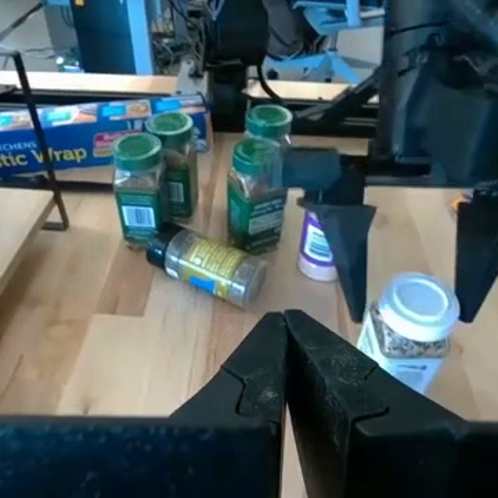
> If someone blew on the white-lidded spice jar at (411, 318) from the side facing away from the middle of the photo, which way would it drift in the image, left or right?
Left.
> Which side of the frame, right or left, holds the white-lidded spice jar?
Right.
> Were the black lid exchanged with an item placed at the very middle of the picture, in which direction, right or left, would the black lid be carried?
Right.
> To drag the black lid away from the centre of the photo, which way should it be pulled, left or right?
Left.
